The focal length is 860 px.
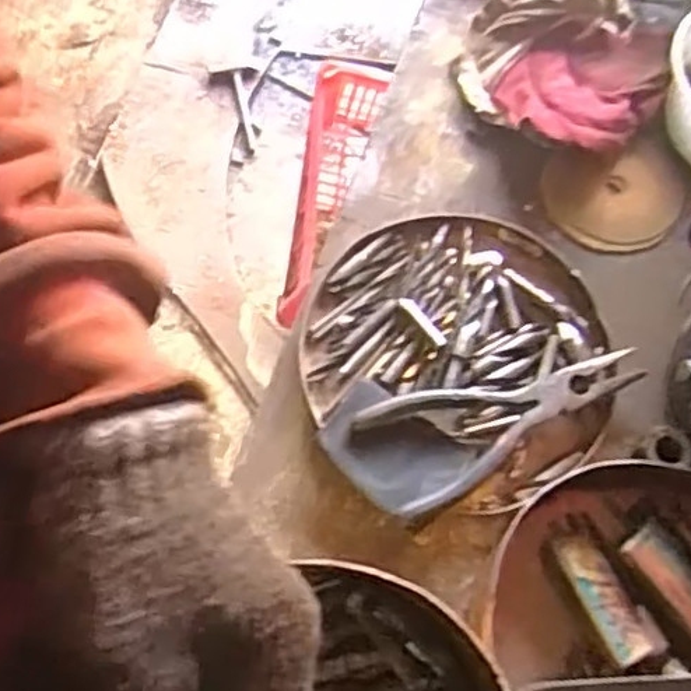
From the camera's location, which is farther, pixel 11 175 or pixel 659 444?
pixel 659 444

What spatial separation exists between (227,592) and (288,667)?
3.2cm

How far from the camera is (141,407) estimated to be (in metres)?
0.265

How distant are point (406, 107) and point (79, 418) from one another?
0.466 m

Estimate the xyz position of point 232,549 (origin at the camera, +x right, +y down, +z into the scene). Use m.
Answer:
(-0.035, 0.061, 0.270)

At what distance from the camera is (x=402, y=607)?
513mm

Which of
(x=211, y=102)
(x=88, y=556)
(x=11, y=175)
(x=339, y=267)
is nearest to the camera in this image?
(x=88, y=556)

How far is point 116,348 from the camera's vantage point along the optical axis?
27.5cm

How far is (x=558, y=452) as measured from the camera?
55.2 centimetres

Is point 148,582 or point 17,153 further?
point 17,153

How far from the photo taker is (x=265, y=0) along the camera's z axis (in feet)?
4.756

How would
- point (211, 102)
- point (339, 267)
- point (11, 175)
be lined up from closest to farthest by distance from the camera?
point (11, 175) → point (339, 267) → point (211, 102)

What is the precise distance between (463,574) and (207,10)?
120.9cm

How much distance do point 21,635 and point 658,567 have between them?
0.352m

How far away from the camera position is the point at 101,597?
9.90 inches

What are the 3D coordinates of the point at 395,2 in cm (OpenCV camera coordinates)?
(8.6, -59.6, 143.2)

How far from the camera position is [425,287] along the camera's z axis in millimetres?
593

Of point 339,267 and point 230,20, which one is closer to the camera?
point 339,267

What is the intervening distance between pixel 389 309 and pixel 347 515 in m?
0.138

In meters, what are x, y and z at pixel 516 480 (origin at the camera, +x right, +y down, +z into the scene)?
(0.106, 0.082, 0.549)

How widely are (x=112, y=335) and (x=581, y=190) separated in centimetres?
43.3

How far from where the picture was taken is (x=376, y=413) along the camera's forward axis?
0.548m

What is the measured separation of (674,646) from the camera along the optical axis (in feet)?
1.671
